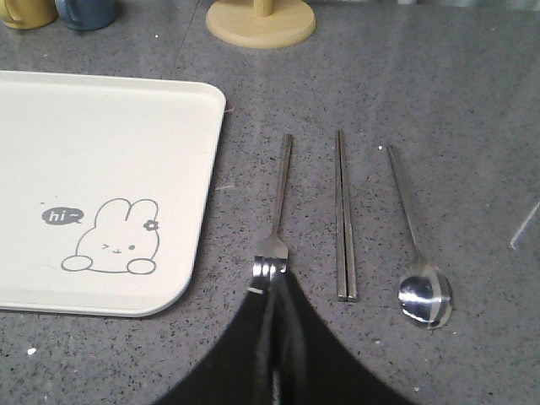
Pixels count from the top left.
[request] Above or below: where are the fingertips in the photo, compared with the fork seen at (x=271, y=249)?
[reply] In the photo, the fingertips are below the fork seen at (x=271, y=249).
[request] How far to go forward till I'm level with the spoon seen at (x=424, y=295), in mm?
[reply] 154 mm forward.
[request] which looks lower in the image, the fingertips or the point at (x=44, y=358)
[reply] In the image, the point at (x=44, y=358) appears lower than the fingertips.
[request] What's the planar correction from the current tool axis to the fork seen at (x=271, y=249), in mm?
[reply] To line the gripper up with the fork seen at (x=271, y=249) in its own frame, it should move 1 mm to the left and 82 mm down.
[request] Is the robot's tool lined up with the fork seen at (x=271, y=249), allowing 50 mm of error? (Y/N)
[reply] N
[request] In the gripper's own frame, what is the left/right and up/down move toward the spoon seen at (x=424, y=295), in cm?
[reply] The in-plane displacement from the gripper axis to the spoon seen at (x=424, y=295) amounts to 10.7 cm to the right and 10.1 cm down.
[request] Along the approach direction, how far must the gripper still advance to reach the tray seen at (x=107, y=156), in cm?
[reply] Approximately 26.7 cm.
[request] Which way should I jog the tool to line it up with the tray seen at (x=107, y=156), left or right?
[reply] It's left for the tray seen at (x=107, y=156).
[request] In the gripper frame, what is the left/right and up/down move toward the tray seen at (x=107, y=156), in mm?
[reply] The in-plane displacement from the gripper axis to the tray seen at (x=107, y=156) amounts to 150 mm to the left and 31 mm down.
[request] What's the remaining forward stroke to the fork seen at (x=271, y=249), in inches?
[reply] Estimated 7.3 in.
